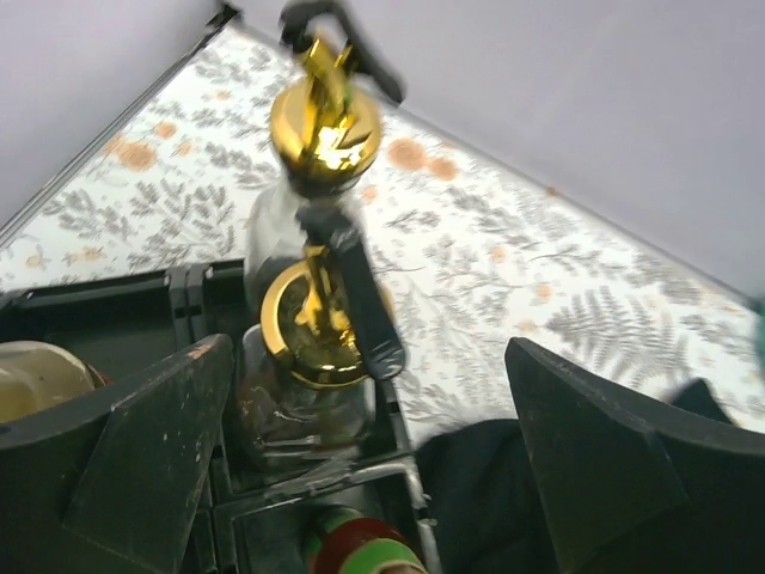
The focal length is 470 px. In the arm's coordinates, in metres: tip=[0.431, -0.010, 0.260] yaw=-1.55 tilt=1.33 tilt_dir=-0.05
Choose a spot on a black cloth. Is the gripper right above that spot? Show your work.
Black cloth: at (476, 475)
Spot straight below the gripper: (368, 348)
Error right in the picture ≈ 0.132 m
Error up in the picture ≈ -0.023 m
Picture right, in the arm's axes = (cos(yaw), sin(yaw)) = (cos(-1.55), sin(-1.55)) = (0.021, -1.000)
Picture up, in the arm's axes = (-sin(yaw), cos(yaw)) = (1.000, 0.021)
Move = error right × picture right + error up × picture up = 0.132 × (0.021, -1.000) + (-0.023) × (1.000, 0.021) = (-0.020, -0.132) m
Target = tip + move = (0.431, -0.010) + (-0.020, -0.132) = (0.411, -0.142) m
Length of the move = √((-0.020)² + (-0.132)²) = 0.134 m
Lined up (within 0.02 m)? 0.134 ≥ 0.02, so no
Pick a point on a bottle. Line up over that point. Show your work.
Bottle: at (325, 122)
Spot straight below the gripper: (368, 348)
Error right in the picture ≈ -0.022 m
Error up in the picture ≈ 0.056 m
Picture right, in the arm's axes = (cos(yaw), sin(yaw)) = (cos(-1.55), sin(-1.55)) = (0.021, -1.000)
Picture up, in the arm's axes = (-sin(yaw), cos(yaw)) = (1.000, 0.021)
Move = error right × picture right + error up × picture up = -0.022 × (0.021, -1.000) + 0.056 × (1.000, 0.021) = (0.056, 0.023) m
Target = tip + move = (0.431, -0.010) + (0.056, 0.023) = (0.487, 0.013) m
Length of the move = √(0.056² + 0.023²) = 0.061 m
Lined up before moving (within 0.02 m)? 0.061 ≥ 0.02, so no
